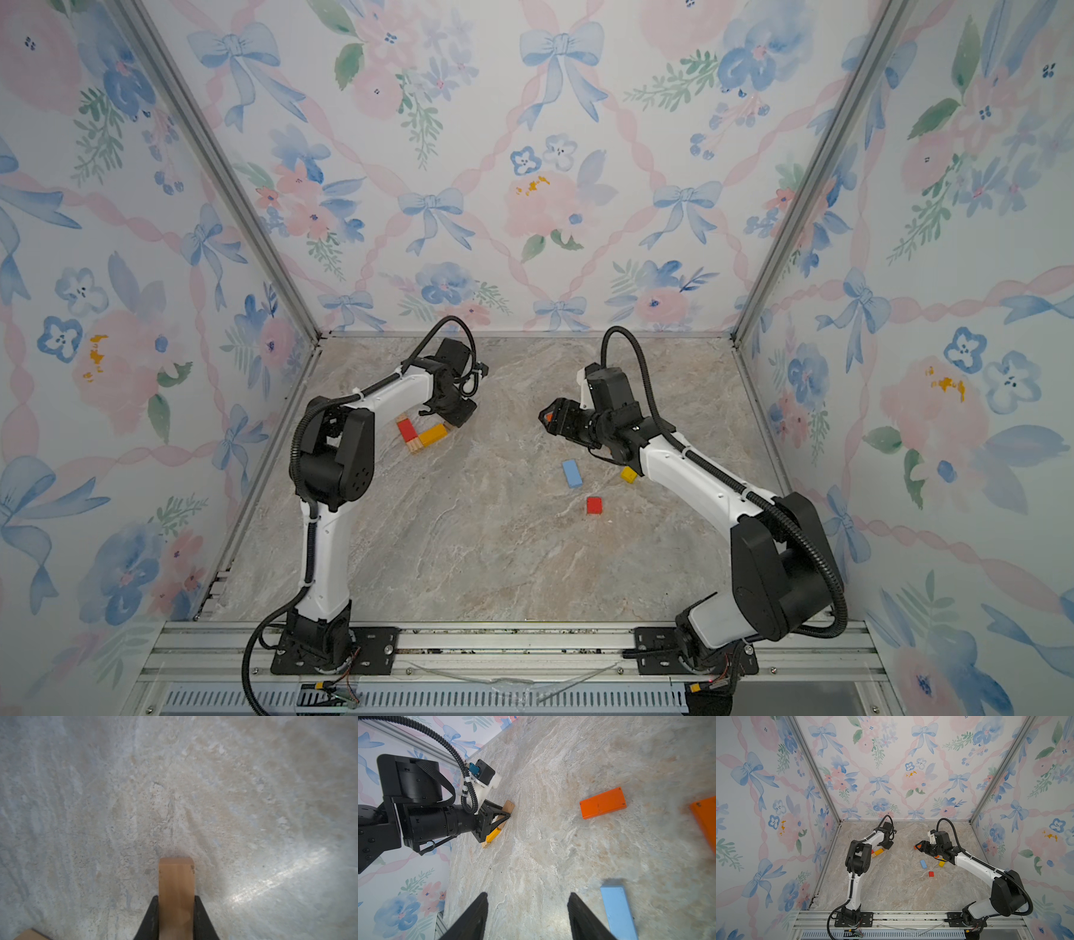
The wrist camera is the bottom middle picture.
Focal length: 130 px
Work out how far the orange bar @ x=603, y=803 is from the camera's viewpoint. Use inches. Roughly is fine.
8
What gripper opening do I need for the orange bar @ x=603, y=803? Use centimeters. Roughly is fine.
3
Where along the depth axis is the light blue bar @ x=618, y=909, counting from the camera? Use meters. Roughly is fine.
0.17
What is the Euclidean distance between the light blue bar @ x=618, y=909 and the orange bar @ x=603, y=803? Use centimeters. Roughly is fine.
14
